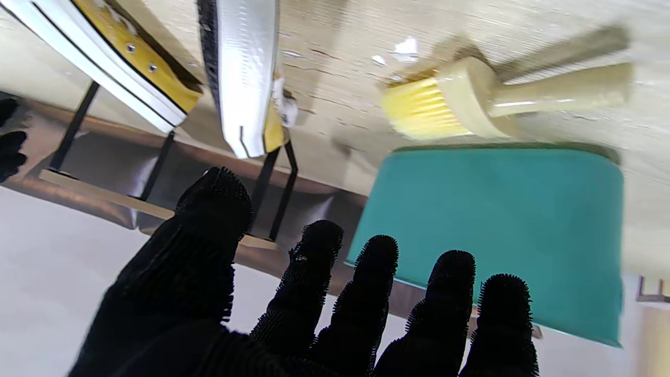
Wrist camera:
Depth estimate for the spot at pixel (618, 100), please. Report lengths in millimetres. 150 mm
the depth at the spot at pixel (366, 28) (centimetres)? 19.0 cm
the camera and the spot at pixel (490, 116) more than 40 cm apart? No
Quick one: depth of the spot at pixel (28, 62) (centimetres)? 46.4 cm
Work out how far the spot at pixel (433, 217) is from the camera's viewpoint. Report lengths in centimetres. 27.8 cm
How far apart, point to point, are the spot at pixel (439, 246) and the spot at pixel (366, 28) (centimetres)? 19.0 cm
